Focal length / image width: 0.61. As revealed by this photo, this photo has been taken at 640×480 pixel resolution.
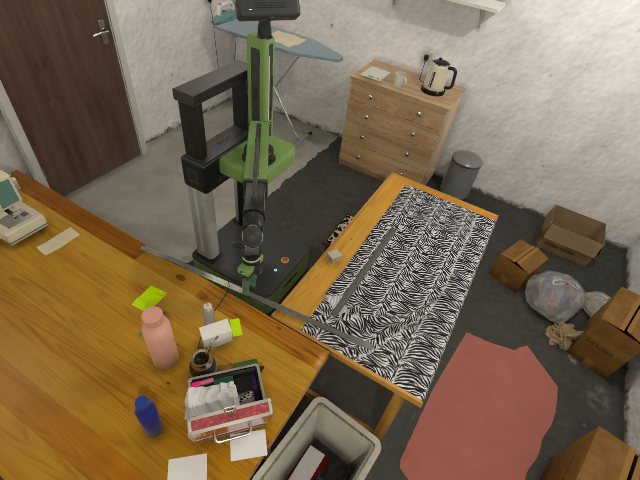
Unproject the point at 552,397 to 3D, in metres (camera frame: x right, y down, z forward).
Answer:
(1.302, 0.882, 2.246)

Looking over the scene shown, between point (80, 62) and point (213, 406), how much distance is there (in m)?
2.58

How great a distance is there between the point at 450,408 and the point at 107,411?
167.1 cm

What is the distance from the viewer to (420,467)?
191.4 cm

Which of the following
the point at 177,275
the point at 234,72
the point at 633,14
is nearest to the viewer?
the point at 177,275

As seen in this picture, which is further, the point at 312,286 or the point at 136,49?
the point at 136,49

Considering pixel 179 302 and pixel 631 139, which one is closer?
pixel 179 302

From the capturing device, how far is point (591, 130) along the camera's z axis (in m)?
2.87

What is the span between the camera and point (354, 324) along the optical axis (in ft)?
4.96

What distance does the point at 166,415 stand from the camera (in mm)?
1223

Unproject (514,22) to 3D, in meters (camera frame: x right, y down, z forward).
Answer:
(1.325, -1.482, 2.732)

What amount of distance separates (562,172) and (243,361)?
2938 mm

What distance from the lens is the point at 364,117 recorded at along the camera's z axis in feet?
10.50

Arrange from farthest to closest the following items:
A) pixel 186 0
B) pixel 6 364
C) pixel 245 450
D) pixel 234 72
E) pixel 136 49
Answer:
pixel 186 0
pixel 136 49
pixel 234 72
pixel 6 364
pixel 245 450

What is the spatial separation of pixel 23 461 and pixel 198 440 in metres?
0.50

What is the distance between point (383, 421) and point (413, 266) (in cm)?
66.7

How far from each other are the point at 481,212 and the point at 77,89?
2.71 m

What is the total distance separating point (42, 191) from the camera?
6.122 ft

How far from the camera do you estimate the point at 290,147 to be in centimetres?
202.8

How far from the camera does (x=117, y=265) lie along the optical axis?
1.61 meters

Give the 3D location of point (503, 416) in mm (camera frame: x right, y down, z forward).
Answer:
(978, 941, 2138)

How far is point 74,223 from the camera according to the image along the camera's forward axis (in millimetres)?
1745

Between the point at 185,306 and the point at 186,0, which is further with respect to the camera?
the point at 186,0
